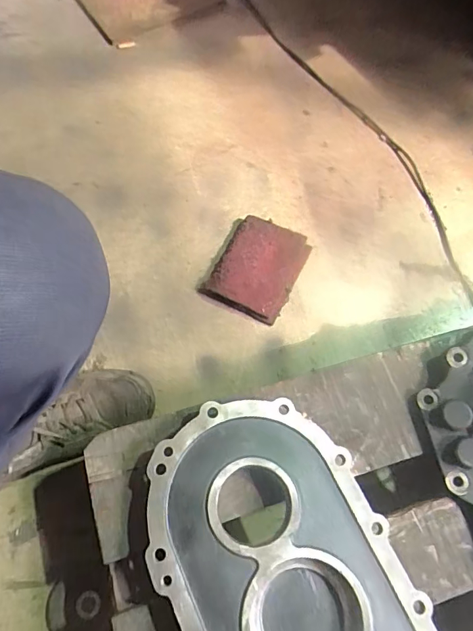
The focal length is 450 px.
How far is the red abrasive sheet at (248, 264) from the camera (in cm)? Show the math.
Edge pixels: (275, 224), (235, 309)
True size ≈ 14.9 cm
Size in the image = sqrt((275 - 235)^2 + (309 - 224)^2) = 94 px
Depth = focal length * true size / size in the image = 450 * 14.9 / 94 = 71.3 cm
